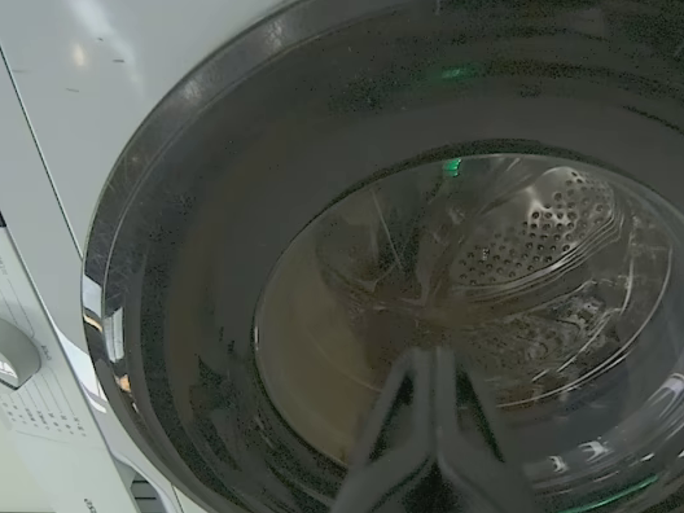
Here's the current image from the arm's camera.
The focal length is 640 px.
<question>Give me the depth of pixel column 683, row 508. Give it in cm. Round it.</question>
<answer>Approx. 44cm</answer>
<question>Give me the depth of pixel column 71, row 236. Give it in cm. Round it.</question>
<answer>Approx. 40cm</answer>
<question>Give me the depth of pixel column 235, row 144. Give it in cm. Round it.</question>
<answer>Approx. 31cm</answer>
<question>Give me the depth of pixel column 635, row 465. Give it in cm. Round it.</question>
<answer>Approx. 45cm</answer>
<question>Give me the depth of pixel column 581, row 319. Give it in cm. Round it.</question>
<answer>Approx. 44cm</answer>
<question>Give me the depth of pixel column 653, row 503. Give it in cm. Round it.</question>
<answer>Approx. 45cm</answer>
